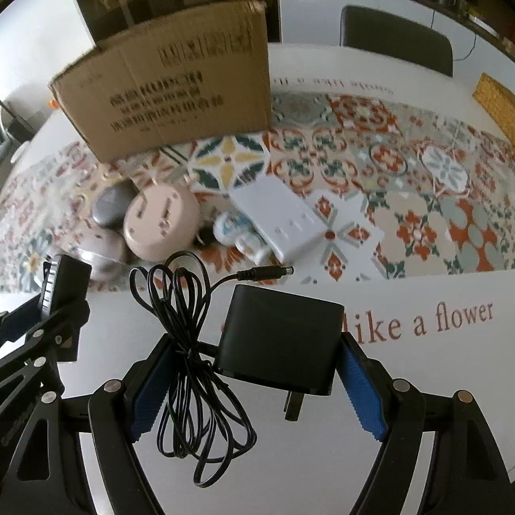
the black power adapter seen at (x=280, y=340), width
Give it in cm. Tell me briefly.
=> About 4.9 cm, judging by the image.
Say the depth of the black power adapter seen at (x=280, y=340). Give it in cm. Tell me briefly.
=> I'd estimate 9.7 cm.
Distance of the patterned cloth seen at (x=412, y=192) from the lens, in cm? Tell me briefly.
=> I'd say 20.9 cm.
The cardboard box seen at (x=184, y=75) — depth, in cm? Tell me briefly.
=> Looks like 16.5 cm.
